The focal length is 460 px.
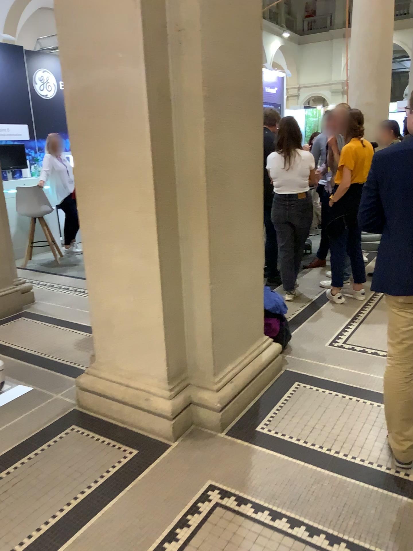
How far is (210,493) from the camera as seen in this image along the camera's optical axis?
6.63ft

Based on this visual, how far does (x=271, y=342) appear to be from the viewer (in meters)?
3.13

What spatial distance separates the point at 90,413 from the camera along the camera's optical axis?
105 inches

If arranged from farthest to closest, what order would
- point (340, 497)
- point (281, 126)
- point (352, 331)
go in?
1. point (281, 126)
2. point (352, 331)
3. point (340, 497)

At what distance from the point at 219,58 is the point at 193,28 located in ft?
0.65

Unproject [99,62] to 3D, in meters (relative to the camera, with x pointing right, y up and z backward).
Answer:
(-0.51, 1.00, -2.16)

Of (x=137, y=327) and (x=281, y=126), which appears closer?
(x=137, y=327)

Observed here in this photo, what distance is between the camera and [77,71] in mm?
2238

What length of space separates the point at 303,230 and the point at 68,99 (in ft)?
8.74

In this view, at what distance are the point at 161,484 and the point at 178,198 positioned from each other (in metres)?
1.37

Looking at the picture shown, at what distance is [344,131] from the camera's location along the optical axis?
402 cm

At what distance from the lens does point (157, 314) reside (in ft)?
7.71

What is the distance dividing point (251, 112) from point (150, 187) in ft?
2.61

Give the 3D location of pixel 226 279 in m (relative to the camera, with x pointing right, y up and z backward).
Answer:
(0.10, -0.03, -2.53)

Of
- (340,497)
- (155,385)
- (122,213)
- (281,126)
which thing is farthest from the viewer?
(281,126)

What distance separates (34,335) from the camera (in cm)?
386

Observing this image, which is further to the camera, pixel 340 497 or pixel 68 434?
pixel 68 434

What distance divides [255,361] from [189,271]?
82 centimetres

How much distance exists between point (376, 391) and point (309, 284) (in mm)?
2248

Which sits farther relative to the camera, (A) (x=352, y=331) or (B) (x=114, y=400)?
(A) (x=352, y=331)

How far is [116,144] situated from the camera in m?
2.23

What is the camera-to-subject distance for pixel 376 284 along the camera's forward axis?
2094mm

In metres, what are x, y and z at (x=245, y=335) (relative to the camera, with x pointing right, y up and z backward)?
(0.23, -0.38, -2.82)
